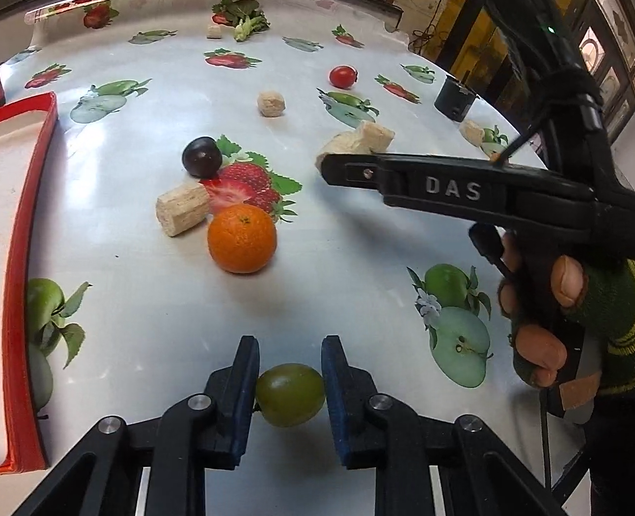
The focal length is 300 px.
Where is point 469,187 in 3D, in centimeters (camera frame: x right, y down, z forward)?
(5.3, -2.4, 9.3)

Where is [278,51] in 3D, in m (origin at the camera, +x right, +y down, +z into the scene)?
(-0.052, -0.323, 0.389)

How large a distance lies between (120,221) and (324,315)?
13.2 centimetres

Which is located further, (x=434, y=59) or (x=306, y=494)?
(x=434, y=59)

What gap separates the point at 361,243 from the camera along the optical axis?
198 mm

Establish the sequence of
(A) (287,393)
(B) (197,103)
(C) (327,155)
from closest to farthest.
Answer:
(A) (287,393) → (C) (327,155) → (B) (197,103)

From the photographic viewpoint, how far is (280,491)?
0.336 ft

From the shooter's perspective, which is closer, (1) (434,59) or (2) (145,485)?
(2) (145,485)

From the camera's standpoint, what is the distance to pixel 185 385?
4.63 inches

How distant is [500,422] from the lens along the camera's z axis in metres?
0.153

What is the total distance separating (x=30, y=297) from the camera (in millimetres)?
107

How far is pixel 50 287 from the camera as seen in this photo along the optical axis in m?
0.115

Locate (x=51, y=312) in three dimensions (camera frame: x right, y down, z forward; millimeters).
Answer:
(-135, 27, 109)

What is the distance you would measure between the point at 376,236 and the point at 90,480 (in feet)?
0.663

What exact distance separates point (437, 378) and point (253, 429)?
10.8cm

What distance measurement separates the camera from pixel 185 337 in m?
0.130

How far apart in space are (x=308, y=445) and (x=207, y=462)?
68 mm

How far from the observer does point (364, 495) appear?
11.0cm

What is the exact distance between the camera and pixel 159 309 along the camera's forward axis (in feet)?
0.435

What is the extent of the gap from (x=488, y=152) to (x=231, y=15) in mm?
534

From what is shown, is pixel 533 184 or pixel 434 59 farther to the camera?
pixel 434 59

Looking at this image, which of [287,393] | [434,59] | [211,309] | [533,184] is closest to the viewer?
[533,184]

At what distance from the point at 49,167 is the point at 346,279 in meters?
0.236
